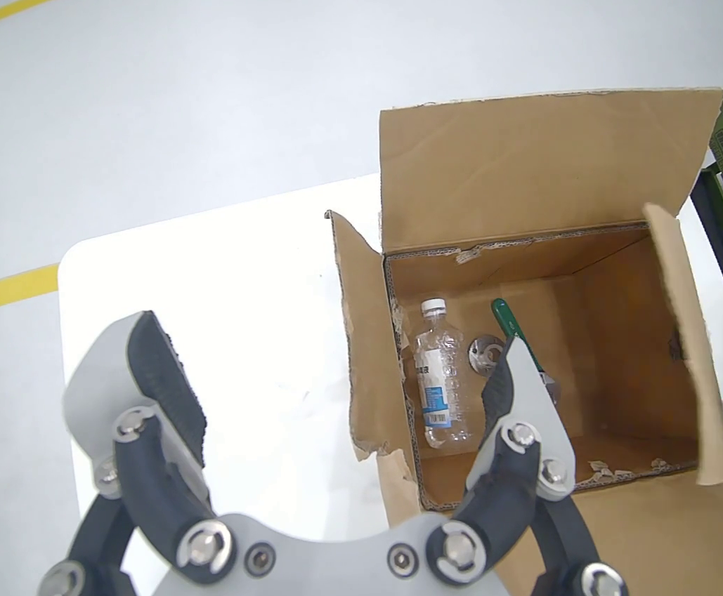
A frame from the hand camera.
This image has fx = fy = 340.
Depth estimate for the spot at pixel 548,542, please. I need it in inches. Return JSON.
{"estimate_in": 3}

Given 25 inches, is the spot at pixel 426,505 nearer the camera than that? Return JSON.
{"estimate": true}

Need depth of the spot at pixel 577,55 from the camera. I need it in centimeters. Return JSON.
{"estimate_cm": 142}

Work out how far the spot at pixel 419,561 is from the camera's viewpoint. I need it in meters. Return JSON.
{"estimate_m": 0.05}

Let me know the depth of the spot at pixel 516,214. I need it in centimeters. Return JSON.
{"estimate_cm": 33}

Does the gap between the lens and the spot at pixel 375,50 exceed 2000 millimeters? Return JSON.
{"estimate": false}

